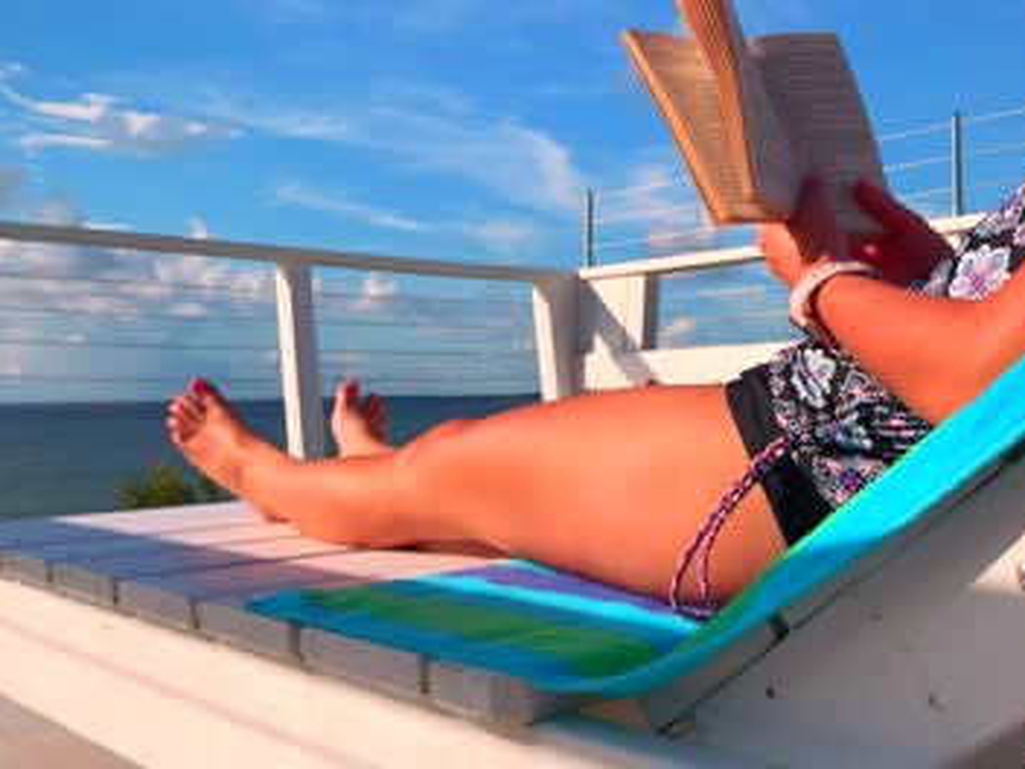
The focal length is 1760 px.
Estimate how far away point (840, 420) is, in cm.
156.3
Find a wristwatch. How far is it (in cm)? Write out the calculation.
Location: (810, 295)
Edge pixels: (799, 327), (845, 260)
Apparent size = √((845 - 799)² + (327 - 260)²) = 81 px
Physical size ≈ 6.5 cm
Depth = focal length · physical size / apparent size = 1760 · 6.5 / 81 = 141.2 cm
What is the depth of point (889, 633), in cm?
123.1
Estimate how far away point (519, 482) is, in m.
1.77
